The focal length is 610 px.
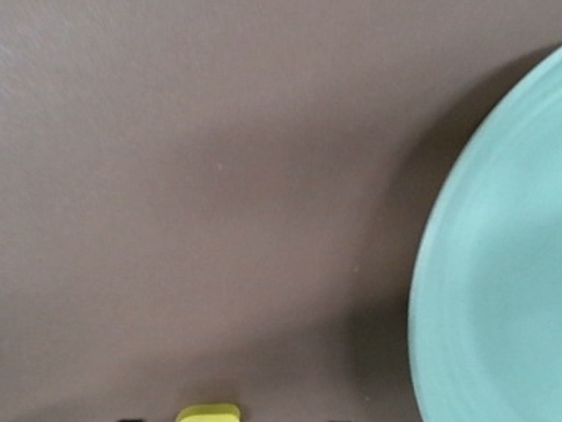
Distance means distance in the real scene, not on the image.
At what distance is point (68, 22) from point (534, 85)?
14.3 cm

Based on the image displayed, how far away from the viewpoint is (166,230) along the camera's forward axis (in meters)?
0.205

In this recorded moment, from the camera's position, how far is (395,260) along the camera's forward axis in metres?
0.212

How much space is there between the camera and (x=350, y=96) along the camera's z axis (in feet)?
0.658

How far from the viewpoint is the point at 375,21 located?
0.197m

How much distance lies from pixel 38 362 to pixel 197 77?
4.44 inches

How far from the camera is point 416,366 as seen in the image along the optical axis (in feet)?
0.616

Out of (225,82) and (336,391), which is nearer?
(225,82)

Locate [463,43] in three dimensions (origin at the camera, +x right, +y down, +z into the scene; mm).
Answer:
(59, -54, 200)

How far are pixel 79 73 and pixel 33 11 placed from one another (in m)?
0.022

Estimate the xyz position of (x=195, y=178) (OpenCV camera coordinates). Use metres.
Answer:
(-0.028, -0.011, 0.202)

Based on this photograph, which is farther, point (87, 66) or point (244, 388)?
point (244, 388)

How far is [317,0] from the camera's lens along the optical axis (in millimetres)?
194

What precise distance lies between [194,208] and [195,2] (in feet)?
0.215

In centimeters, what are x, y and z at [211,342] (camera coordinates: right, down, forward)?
(-2.4, 4.6, 21.3)

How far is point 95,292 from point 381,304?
99mm

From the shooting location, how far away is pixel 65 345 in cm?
21.0

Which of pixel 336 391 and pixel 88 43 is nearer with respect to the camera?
pixel 88 43

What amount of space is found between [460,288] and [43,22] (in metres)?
0.159

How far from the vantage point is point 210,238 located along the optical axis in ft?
0.676

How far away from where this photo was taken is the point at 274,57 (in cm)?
19.7
